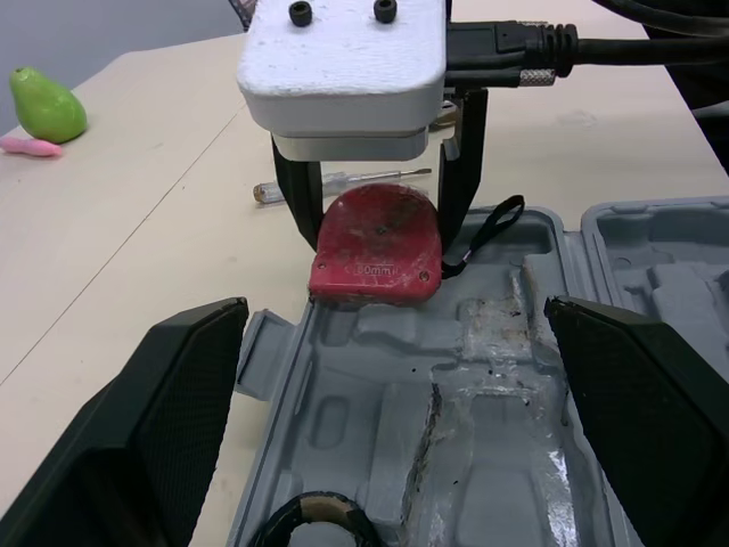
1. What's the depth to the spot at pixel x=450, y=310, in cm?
Looks like 21.4 centimetres.
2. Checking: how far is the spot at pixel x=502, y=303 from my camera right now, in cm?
I'd say 21.0 centimetres.
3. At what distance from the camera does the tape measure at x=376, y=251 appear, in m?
Looks like 0.199 metres.
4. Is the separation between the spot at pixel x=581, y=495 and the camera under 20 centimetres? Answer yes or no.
yes
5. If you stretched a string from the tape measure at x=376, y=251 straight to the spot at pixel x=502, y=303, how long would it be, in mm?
I'd say 65 millimetres.
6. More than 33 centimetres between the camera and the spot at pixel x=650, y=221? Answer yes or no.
no
